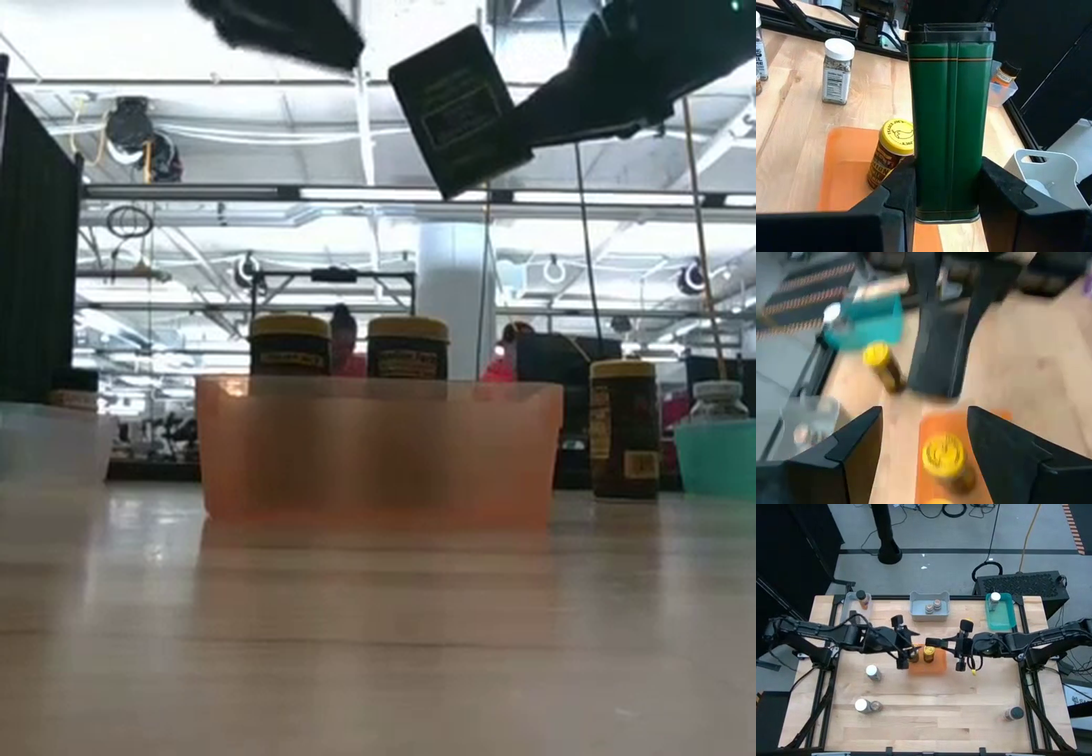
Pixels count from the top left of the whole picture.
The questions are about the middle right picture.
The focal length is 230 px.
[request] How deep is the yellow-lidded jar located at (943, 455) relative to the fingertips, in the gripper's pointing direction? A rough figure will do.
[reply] 11 centimeters
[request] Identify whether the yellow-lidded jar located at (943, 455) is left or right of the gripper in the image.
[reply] right
